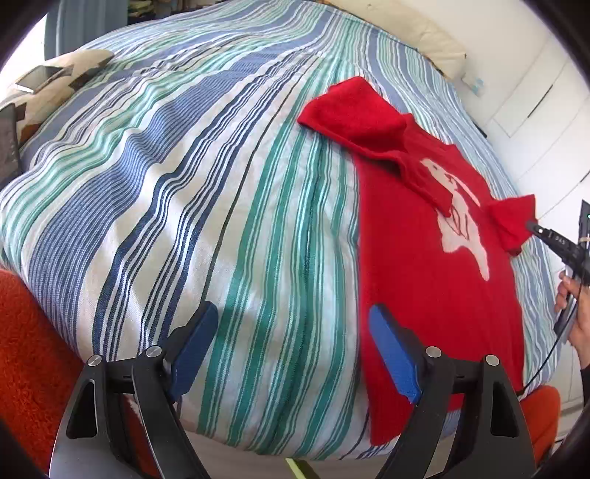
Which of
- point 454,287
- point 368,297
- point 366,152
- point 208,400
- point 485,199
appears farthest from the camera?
point 485,199

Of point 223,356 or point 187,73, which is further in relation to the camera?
point 187,73

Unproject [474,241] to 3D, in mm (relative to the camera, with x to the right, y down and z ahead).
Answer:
(257, -5, 249)

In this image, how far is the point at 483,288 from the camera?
0.208 metres

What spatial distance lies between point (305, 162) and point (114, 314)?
20.2 centimetres

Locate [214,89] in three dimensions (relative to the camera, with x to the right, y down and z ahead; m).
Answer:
(-0.103, -0.204, 0.238)

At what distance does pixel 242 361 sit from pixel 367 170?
215 millimetres

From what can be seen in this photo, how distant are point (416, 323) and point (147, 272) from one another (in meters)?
0.196

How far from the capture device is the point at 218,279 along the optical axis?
0.133 meters

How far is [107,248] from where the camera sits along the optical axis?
0.366 feet

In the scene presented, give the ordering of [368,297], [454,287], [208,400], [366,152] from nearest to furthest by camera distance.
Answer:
1. [208,400]
2. [368,297]
3. [454,287]
4. [366,152]

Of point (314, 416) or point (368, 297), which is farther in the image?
point (368, 297)

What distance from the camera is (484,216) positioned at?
0.975 feet

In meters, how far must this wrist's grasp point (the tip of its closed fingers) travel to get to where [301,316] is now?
0.014

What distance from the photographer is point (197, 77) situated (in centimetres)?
24.6

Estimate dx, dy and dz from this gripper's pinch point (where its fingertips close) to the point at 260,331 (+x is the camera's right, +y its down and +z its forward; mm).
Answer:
(-18, 16, -4)

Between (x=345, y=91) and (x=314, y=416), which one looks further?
(x=345, y=91)

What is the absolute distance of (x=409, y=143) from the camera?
317 mm

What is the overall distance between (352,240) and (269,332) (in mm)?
100

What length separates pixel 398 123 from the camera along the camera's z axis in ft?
0.739

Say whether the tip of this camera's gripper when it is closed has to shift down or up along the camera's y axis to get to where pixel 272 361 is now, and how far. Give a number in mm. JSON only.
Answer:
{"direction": "down", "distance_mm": 33}

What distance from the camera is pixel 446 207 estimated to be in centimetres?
24.8

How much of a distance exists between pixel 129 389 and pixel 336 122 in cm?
27.8

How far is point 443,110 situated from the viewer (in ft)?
2.359

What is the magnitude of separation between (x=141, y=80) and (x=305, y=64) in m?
0.334

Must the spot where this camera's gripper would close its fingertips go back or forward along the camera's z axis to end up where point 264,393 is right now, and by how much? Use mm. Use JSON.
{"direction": "back", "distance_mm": 20}

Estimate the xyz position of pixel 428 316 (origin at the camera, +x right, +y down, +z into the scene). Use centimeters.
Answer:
(11.6, 6.1, 16.4)
